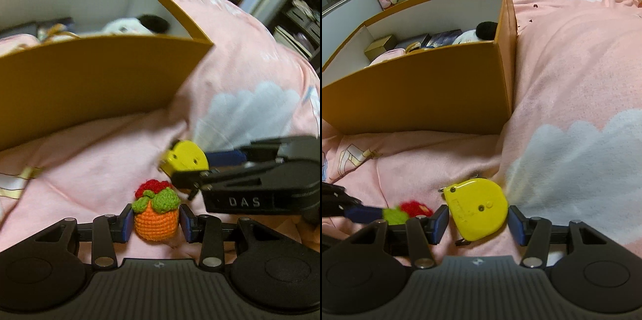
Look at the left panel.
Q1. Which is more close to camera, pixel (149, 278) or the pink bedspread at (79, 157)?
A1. pixel (149, 278)

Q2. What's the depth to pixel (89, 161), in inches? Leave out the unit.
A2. 6.2

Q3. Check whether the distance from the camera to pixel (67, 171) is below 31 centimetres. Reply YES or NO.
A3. YES.

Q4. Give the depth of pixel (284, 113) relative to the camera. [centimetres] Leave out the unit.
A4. 18.7

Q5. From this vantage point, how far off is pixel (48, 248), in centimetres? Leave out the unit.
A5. 6.0

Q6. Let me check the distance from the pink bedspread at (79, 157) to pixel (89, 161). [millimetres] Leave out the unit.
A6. 10

